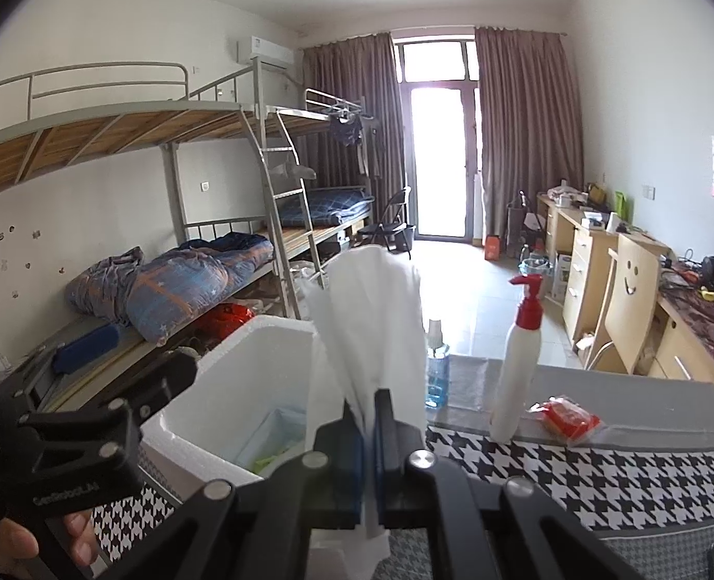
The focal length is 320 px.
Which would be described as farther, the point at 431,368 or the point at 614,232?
the point at 614,232

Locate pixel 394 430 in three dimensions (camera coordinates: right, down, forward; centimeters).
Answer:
(1.1, 4.3, 9.0)

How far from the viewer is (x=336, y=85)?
3.421 m

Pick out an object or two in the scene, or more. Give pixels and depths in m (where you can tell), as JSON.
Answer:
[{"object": "blue spray bottle", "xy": [437, 372], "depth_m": 0.377}, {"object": "tiled floor", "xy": [475, 294], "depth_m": 2.449}, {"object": "red packet", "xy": [567, 419], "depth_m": 0.304}, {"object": "white sheet", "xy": [371, 316], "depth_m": 0.127}, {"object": "white pump bottle", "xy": [519, 362], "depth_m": 0.283}, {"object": "desk", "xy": [625, 481]}]

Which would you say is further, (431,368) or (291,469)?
(431,368)

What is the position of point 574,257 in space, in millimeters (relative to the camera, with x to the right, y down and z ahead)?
(1379, -239, 1672)

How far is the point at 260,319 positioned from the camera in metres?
0.308

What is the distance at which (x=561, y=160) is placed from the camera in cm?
281.4

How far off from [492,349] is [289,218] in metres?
2.311

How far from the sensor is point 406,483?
0.233 feet

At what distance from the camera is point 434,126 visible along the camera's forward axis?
11.086 ft

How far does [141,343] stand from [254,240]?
98.7 centimetres

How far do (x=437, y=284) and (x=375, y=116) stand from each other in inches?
86.86

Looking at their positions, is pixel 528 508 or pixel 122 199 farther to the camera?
pixel 122 199

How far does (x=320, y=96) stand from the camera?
8.366 feet

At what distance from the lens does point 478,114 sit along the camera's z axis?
10.215 feet

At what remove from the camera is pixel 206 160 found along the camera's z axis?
2518 millimetres

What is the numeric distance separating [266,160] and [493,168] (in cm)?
254.9
